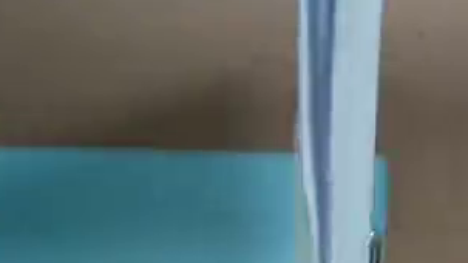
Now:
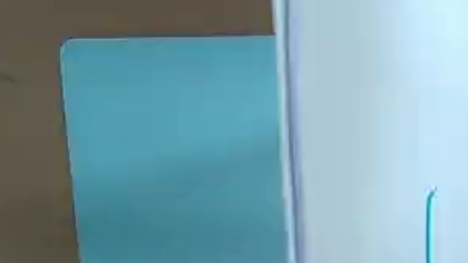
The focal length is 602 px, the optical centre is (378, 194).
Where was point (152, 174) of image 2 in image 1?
[42, 252]
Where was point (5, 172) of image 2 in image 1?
out of view
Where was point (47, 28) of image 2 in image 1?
out of view
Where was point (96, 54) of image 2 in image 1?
out of view
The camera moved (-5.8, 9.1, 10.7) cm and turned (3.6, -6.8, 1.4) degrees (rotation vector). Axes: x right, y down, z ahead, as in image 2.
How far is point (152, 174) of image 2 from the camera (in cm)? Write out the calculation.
Match in image 1: (42, 252)
Lens distortion: small
Without the rotation = (42, 252) rotated by (-3.6, 6.8, -1.4) degrees = (130, 293)
Parallax in y = 293 - 174 = 119 px
Pixels from centre = 293 - 194 = 99 px
Depth = (focal length * move down - pixels from centre * move ahead) / parallax = (602 * 9.1 - 99 * 10.7) / 119 = (5478.2 - 1059.3) / 119 = 4418.9 / 119 = 37.1 cm
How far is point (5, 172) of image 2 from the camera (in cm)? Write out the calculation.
Match in image 1: out of view, so can't triangulate
Depth by eye: about 36.7 cm
